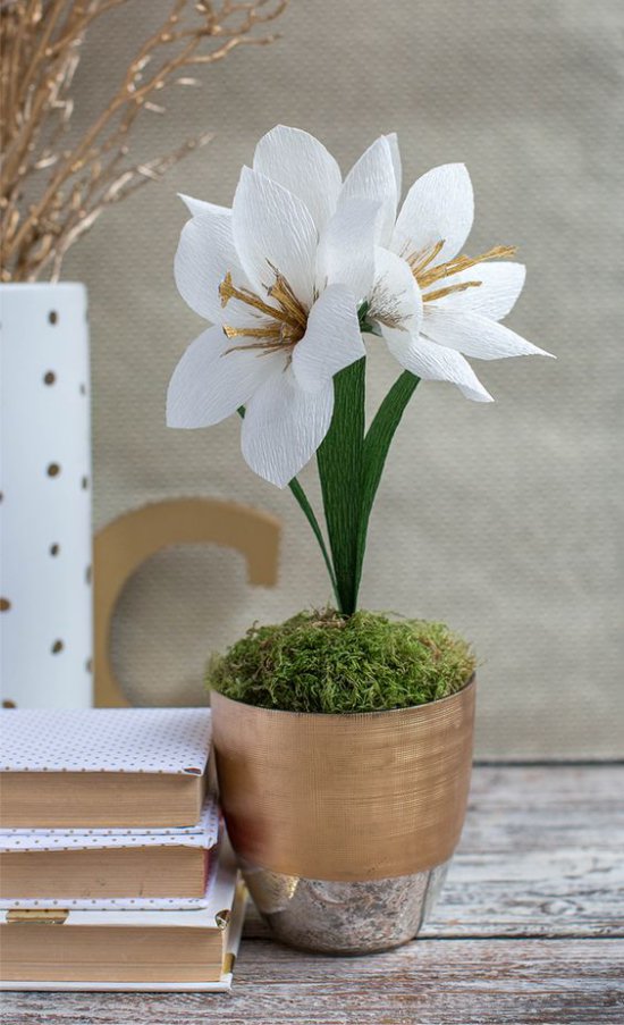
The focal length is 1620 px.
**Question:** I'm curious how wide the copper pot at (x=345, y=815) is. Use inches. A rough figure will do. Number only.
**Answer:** 5

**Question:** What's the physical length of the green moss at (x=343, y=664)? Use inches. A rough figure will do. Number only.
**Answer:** 5

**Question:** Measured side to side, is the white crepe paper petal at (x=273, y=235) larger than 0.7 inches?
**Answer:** Yes.

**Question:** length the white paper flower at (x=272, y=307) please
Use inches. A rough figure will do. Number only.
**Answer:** 5

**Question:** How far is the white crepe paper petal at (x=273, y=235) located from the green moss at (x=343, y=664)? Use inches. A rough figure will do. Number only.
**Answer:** 7

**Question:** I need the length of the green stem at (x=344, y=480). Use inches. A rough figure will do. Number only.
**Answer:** 4

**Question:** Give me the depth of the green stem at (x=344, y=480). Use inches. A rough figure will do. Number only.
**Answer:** 28

